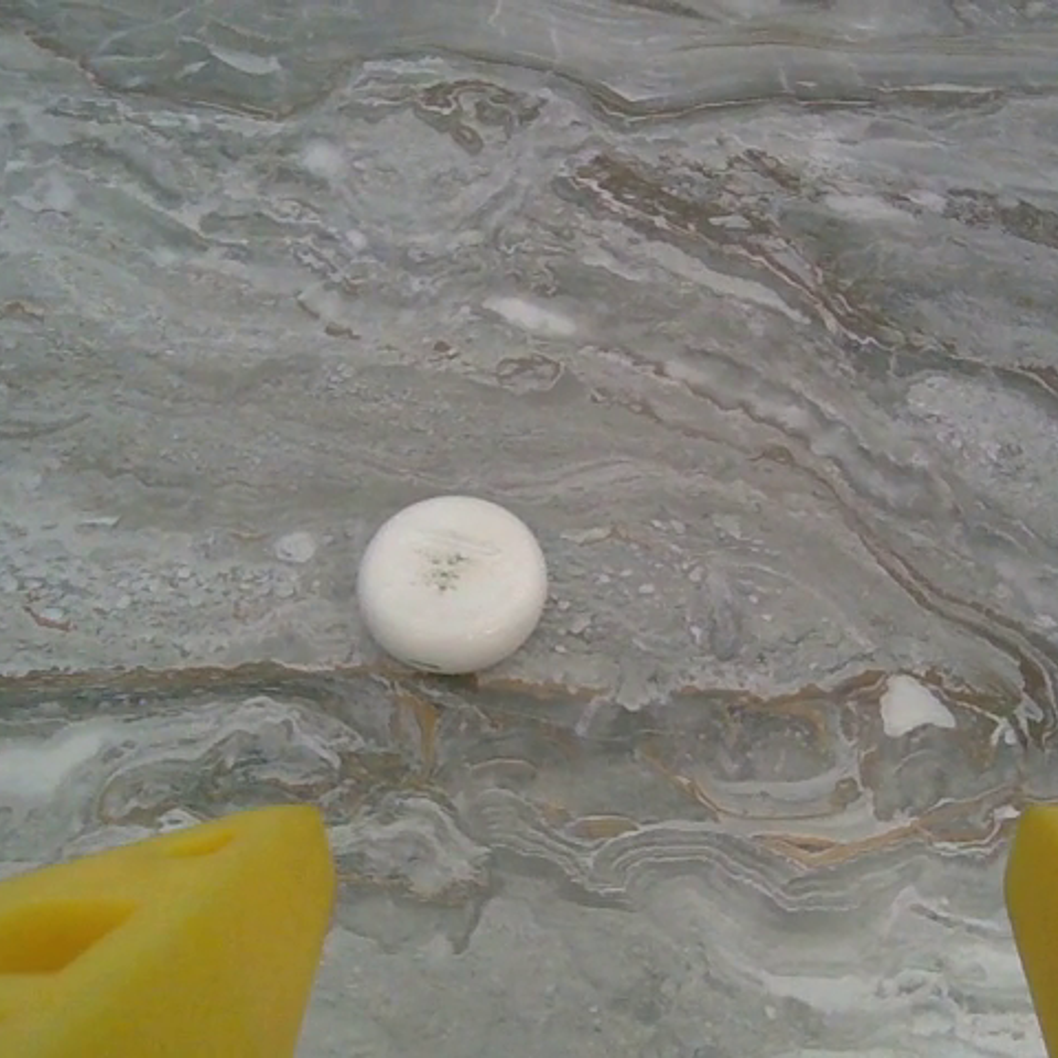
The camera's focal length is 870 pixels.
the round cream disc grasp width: 4.9 centimetres.
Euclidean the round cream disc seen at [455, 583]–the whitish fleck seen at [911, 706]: 13.1 centimetres.
